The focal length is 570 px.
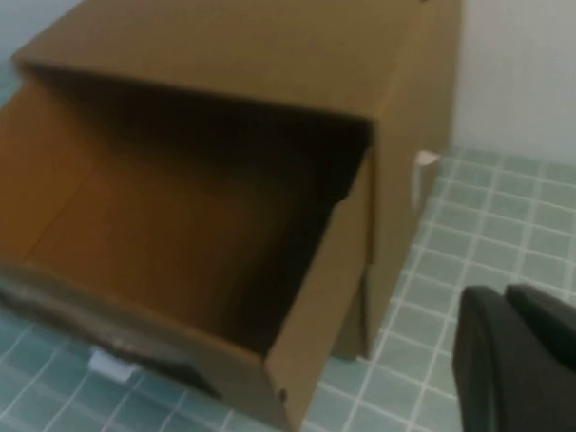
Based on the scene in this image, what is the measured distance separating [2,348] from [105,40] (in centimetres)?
34.2

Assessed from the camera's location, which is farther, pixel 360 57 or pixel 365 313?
pixel 365 313

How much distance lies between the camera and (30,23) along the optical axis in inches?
35.30

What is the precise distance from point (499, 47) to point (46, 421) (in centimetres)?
59.6

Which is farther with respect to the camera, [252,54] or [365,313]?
[365,313]

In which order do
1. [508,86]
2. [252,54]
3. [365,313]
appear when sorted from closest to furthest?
[252,54] → [365,313] → [508,86]

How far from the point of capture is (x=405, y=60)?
383mm

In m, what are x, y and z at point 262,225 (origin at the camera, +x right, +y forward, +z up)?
(-0.022, 0.499, -0.008)

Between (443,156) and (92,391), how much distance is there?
18.54 inches

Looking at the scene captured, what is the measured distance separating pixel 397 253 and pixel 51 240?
0.317 metres

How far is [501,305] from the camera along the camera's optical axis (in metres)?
0.103

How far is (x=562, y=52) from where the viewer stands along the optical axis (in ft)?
2.017

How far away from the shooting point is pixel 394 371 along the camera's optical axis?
1.739 feet

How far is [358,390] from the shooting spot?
0.520m

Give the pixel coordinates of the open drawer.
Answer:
(305, 300)

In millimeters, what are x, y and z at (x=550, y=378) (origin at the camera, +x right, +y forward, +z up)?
(35, 78, -22)

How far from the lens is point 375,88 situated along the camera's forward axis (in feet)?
1.185

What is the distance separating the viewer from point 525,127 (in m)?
0.695
